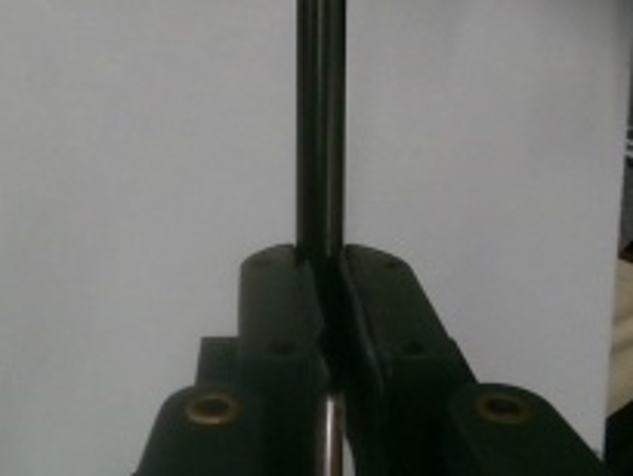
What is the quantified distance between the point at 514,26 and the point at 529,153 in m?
0.078

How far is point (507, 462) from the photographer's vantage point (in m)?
0.064

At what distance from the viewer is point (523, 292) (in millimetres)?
249

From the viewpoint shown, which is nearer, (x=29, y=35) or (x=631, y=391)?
(x=29, y=35)

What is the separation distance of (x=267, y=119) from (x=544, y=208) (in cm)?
11.6

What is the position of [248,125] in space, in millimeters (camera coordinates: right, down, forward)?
(-26, -42, 253)

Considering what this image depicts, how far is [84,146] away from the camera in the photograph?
22.7 centimetres

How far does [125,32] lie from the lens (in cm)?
25.9

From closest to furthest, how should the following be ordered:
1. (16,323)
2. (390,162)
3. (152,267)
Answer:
1. (16,323)
2. (152,267)
3. (390,162)

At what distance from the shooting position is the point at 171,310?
206mm

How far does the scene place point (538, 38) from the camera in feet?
1.092

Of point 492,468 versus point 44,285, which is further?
point 44,285

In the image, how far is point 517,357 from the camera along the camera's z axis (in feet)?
0.767

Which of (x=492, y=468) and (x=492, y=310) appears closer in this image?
(x=492, y=468)

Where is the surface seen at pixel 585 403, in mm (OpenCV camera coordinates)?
(90, 56, 232)

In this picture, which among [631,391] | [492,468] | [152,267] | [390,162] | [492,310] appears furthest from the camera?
[631,391]

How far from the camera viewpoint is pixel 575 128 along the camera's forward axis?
30.6 cm

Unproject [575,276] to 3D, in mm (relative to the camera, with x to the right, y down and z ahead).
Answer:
(97, 15, 261)

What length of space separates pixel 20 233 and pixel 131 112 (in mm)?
63

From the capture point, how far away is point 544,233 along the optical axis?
268mm

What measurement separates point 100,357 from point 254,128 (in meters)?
0.106

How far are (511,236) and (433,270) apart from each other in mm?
39

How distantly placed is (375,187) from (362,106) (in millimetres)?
39
